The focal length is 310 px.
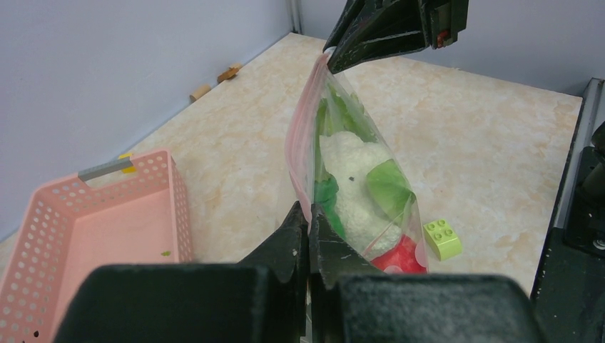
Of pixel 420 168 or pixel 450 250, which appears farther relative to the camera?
pixel 420 168

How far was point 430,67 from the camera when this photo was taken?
0.701 meters

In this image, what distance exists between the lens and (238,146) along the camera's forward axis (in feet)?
1.962

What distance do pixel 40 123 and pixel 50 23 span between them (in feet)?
0.545

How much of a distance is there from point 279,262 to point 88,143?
0.671m

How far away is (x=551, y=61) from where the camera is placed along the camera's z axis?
62.3 cm

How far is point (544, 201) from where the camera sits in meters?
0.445

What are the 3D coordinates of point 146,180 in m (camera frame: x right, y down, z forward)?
(-0.270, 0.015, 0.514)

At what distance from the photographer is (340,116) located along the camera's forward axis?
24.1cm

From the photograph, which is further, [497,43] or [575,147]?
[497,43]

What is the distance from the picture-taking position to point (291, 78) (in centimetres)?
73.5

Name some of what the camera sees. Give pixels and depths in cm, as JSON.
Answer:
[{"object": "pink basket", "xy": [93, 229], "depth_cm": 50.4}, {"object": "red tomato", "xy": [396, 257], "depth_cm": 22.7}, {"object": "yellow-green block", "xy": [442, 238], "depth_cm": 40.3}, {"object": "zip-top bag", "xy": [357, 179], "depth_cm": 22.0}, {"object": "pinkish zipper", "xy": [300, 136], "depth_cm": 17.9}]

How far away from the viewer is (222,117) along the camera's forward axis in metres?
0.665

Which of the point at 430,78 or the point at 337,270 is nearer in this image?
the point at 337,270

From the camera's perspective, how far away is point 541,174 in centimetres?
47.6

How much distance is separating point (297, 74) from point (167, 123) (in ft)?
1.049

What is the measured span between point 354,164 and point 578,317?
1.110 ft

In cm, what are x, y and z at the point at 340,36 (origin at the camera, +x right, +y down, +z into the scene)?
(2.7, -10.7, 24.5)
